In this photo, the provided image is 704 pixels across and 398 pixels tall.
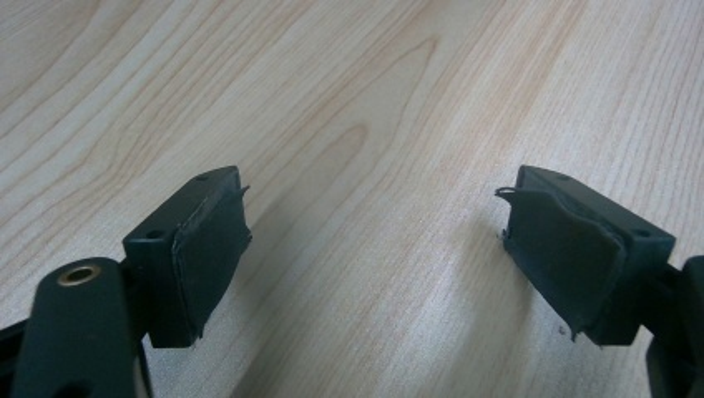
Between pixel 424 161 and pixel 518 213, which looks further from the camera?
pixel 424 161

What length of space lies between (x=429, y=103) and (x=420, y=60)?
20 millimetres

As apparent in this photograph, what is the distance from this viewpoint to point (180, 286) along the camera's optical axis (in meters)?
0.065

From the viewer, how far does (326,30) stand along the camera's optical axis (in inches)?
5.55

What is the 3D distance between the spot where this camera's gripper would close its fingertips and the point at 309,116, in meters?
0.041

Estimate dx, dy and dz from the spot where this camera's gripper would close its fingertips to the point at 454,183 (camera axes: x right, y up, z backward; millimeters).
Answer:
(22, 7, -3)

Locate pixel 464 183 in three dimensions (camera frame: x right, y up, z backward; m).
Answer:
(0.036, 0.005, -0.114)

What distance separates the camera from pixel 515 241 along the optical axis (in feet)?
0.318

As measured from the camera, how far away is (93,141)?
119 mm

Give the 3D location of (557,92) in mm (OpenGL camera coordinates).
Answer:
(74, 39, -130)

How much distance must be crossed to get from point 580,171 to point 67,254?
6.29 inches

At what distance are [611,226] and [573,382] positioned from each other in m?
0.051

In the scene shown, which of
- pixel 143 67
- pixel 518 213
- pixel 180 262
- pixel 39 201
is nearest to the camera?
pixel 180 262

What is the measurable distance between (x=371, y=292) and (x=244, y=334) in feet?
0.117

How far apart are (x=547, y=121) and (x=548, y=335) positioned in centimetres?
7.1

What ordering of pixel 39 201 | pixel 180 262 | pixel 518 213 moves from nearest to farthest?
pixel 180 262 < pixel 518 213 < pixel 39 201

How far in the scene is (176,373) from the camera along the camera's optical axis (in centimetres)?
9.2

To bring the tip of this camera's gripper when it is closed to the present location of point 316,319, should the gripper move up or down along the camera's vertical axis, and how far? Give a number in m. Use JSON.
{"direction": "down", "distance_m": 0.031}

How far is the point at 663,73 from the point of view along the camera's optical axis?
0.441 ft

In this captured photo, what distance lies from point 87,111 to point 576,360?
0.170 meters

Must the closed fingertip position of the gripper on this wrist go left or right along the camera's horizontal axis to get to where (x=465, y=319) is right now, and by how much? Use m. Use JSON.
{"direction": "right", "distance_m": 0.021}

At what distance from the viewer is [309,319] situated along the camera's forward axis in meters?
0.097

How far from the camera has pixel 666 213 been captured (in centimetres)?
11.2

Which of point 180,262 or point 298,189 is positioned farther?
point 298,189

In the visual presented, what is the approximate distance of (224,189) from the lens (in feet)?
0.270

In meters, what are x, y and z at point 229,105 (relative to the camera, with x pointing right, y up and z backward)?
(-0.043, 0.033, -0.126)
